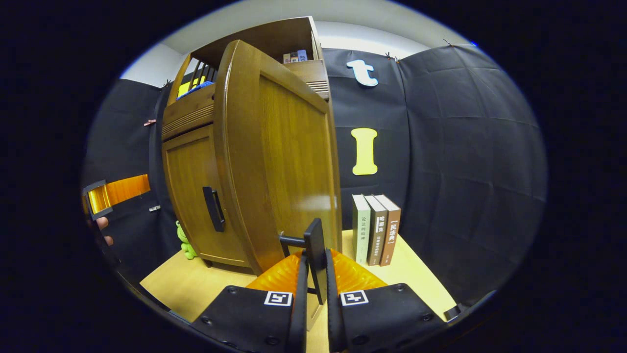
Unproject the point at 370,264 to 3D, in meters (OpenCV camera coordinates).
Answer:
(0.227, 0.392, 0.526)

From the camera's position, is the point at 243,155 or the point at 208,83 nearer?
the point at 243,155

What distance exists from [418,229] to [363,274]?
1.162 metres

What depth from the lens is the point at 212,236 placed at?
1.356 feet

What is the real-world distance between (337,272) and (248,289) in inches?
2.45

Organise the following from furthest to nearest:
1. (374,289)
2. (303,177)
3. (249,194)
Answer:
1. (303,177)
2. (249,194)
3. (374,289)

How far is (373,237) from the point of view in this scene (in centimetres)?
48.1

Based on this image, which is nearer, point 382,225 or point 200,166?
point 200,166

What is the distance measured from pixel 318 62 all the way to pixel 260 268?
1.551 feet

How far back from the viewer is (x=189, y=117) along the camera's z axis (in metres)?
0.320

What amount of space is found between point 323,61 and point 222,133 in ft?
1.280

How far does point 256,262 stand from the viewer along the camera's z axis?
115mm

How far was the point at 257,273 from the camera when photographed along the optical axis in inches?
4.72

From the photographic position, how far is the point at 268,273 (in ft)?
0.298

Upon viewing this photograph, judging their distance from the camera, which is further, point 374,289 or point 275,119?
point 275,119

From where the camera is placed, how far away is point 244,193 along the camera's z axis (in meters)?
0.110

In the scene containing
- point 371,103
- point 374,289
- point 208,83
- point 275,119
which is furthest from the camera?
point 371,103

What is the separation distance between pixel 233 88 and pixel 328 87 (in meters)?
0.304

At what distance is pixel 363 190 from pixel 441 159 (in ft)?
1.835

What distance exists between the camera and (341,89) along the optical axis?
0.830 m

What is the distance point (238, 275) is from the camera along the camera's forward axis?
474 millimetres

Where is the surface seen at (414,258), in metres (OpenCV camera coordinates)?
(0.418, 0.373, 0.484)

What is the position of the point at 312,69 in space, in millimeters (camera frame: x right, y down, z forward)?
(-5, -311, 299)
